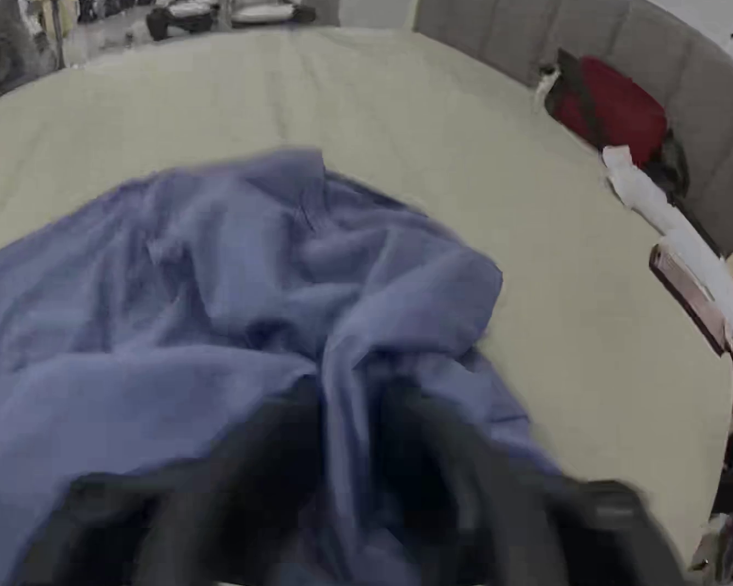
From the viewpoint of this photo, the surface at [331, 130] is ten inches away.
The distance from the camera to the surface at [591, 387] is six inches.
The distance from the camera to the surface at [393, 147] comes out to ten inches.
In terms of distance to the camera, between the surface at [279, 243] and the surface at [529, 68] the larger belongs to the surface at [529, 68].
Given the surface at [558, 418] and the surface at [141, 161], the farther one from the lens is the surface at [141, 161].
